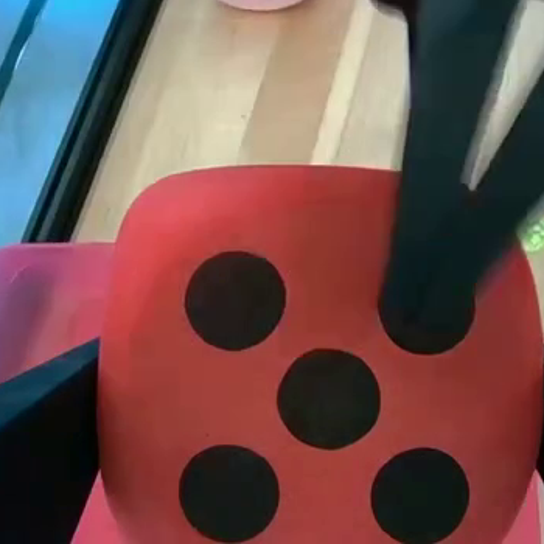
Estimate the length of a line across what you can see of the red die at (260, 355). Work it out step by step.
Real span ≈ 7.6 cm
Edge pixels: (101, 355), (541, 355)
Apparent span = 541 − 101 = 440 px
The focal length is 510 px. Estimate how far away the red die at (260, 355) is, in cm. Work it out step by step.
Depth = focal length × real span ÷ apparent span = 510 × 7.6 ÷ 440 = 8.8 cm
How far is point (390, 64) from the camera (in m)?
0.31
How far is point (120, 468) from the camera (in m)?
0.09
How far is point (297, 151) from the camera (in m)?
0.31
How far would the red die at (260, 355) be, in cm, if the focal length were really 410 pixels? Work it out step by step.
Depth = focal length × real span ÷ apparent span = 410 × 7.6 ÷ 440 = 7.1 cm
